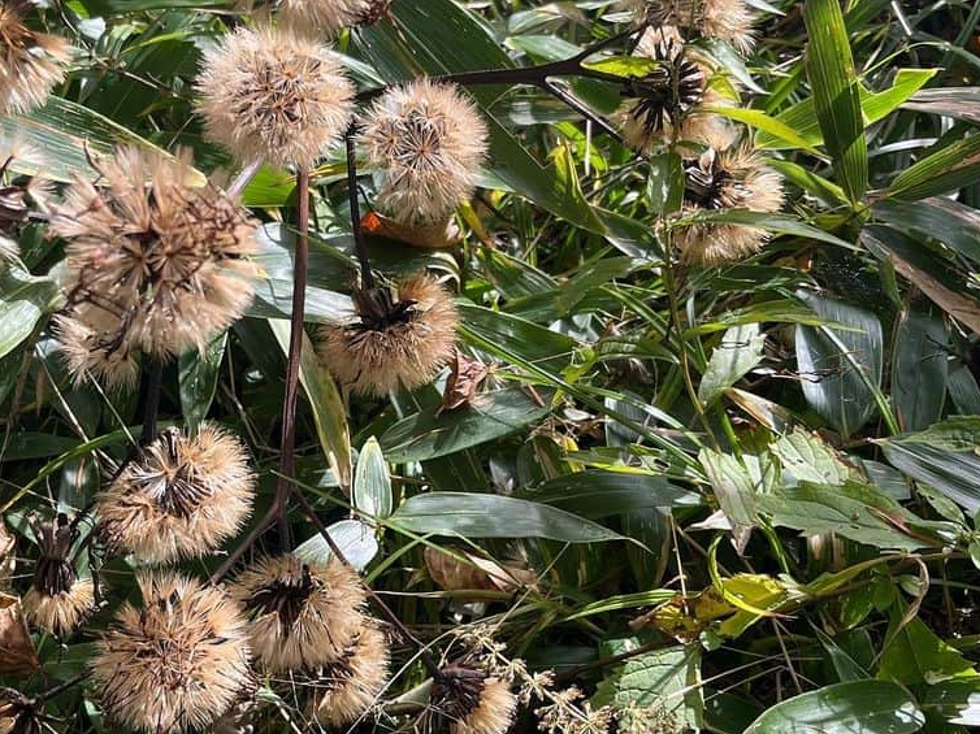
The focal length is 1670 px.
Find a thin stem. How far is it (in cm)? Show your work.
Location: (358, 213)
Endpoints: (348, 129), (365, 290)
Size in pixels = √((365 - 348)² + (290 - 129)²) = 162 px
Actual size ≈ 4.0 cm
Depth = focal length × actual size / size in pixels = 1670 × 4.0 / 162 = 41.2 cm
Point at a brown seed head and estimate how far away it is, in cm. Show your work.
Location: (172, 659)
Endpoints: (115, 724), (228, 595)
Size in pixels = √((228 - 115)² + (724 - 595)²) = 171 px
Actual size ≈ 3.8 cm
Depth = focal length × actual size / size in pixels = 1670 × 3.8 / 171 = 37.1 cm
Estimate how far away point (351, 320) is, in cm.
43.2
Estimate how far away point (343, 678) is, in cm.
40.0
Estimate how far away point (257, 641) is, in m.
0.386
